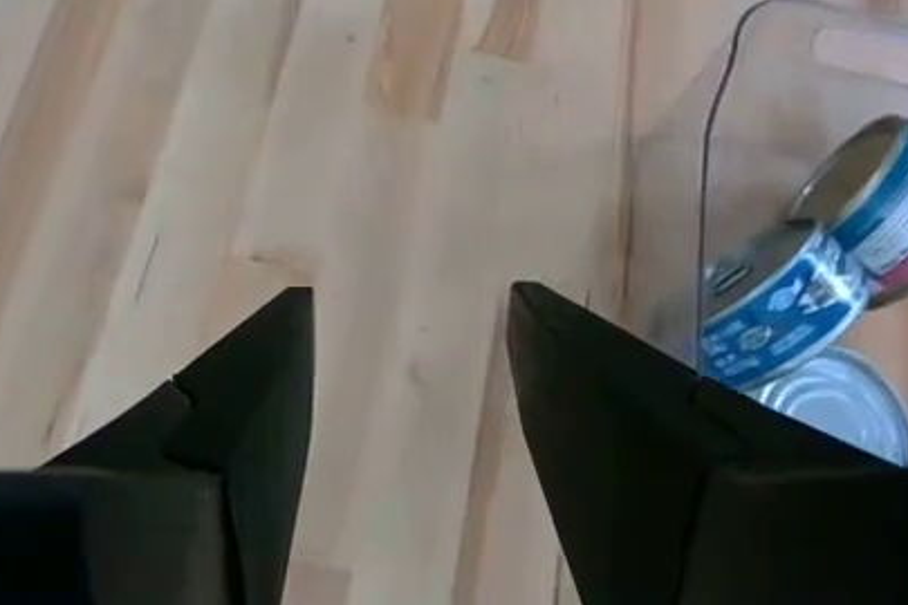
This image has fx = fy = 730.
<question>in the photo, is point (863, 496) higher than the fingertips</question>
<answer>no</answer>
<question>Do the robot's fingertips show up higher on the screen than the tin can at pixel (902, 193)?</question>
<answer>no</answer>
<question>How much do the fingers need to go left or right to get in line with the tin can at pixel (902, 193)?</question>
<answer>right: 0.218 meters</answer>
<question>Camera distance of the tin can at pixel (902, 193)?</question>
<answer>roughly 0.302 meters</answer>
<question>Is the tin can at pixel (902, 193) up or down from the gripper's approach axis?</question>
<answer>down</answer>
